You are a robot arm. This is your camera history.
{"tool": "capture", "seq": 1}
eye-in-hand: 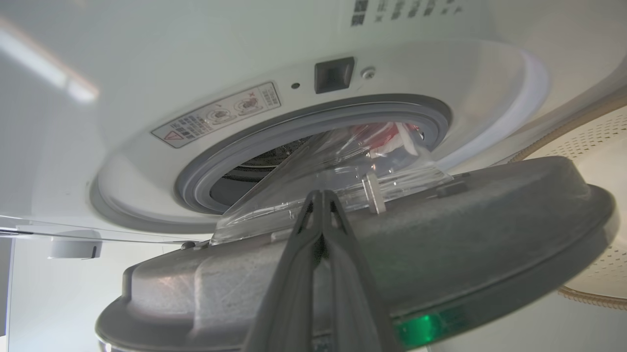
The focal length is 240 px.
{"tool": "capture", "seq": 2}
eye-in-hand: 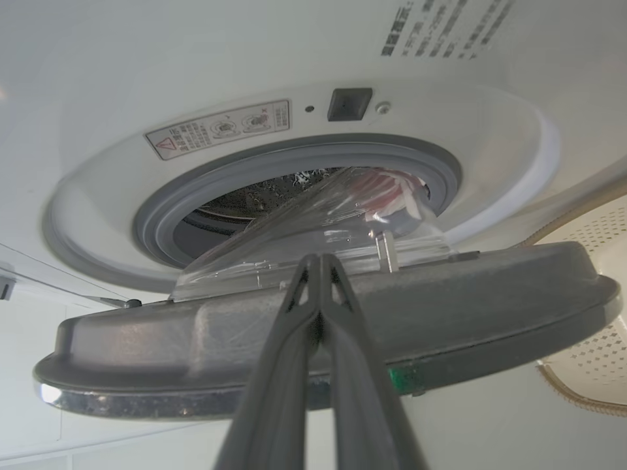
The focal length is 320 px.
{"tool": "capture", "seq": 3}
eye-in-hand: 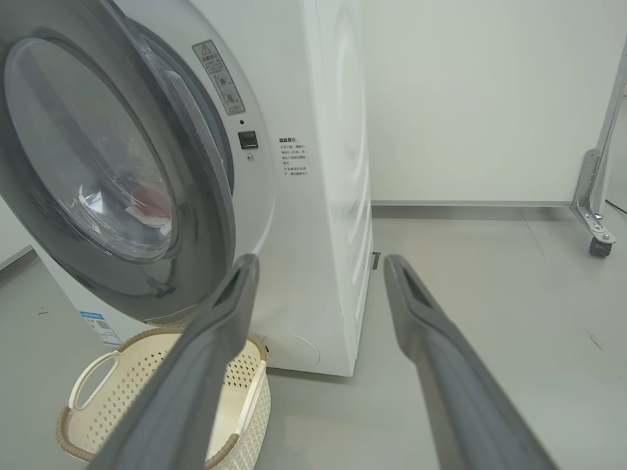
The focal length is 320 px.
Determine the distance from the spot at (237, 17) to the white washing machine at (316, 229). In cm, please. 23
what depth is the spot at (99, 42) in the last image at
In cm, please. 24
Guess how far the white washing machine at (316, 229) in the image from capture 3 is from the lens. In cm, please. 41
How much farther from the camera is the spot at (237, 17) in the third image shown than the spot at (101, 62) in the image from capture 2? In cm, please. 19
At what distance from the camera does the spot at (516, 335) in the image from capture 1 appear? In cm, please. 52
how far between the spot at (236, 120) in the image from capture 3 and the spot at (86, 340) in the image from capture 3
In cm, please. 72
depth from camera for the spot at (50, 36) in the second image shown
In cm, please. 10
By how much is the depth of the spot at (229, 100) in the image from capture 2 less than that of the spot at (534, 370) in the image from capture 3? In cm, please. 38
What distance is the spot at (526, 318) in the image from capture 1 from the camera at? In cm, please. 50
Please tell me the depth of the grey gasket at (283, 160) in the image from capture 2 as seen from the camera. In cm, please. 19
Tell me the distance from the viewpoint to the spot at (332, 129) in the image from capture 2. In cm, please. 17
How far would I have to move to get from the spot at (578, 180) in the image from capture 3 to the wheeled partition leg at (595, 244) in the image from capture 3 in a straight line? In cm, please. 17
